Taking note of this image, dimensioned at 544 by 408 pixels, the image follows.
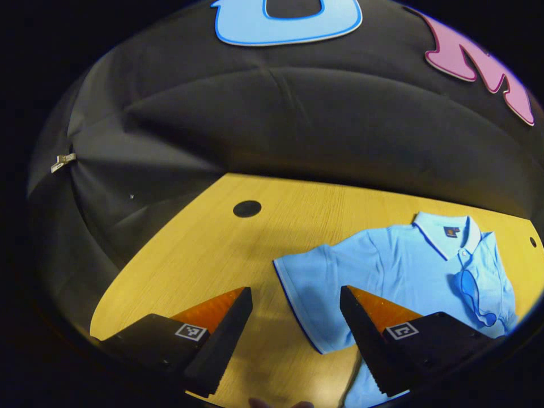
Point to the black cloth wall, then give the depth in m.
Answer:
(302, 124), 0.276 m

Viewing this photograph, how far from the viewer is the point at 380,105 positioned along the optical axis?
0.633ft

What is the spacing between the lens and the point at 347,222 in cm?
29.1

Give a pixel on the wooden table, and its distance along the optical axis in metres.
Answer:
(200, 260), 0.248 metres

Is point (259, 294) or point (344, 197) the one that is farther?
point (344, 197)

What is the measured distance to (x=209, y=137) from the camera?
0.354m

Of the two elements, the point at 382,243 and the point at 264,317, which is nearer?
the point at 264,317

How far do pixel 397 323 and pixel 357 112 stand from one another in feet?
0.954

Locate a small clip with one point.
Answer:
(63, 161)

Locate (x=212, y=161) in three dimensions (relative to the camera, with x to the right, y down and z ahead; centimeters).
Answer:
(-15.2, -12.0, 43.0)

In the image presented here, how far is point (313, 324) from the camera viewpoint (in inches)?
5.98

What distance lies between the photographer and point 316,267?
222 millimetres

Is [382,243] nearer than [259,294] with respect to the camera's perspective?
No

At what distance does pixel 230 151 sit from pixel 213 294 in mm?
321

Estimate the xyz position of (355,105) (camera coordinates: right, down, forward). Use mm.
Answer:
(118, -169, 210)

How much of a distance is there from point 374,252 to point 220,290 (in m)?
0.225

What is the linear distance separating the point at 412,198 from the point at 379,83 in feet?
0.961

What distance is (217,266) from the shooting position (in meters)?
0.239

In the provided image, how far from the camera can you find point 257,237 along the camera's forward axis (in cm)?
28.4

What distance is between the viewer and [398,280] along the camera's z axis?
6.94 inches
